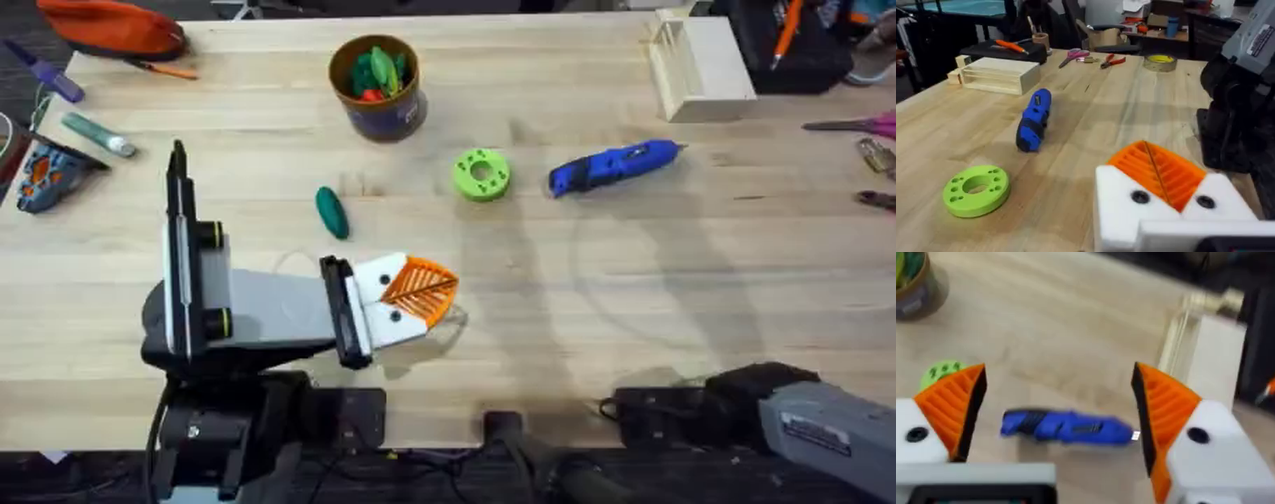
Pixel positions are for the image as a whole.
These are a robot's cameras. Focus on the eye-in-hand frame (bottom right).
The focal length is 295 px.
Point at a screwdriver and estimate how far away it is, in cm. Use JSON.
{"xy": [1066, 428], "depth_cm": 44.6}
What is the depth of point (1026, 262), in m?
0.596
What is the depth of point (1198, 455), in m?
0.115
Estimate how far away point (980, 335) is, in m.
0.534
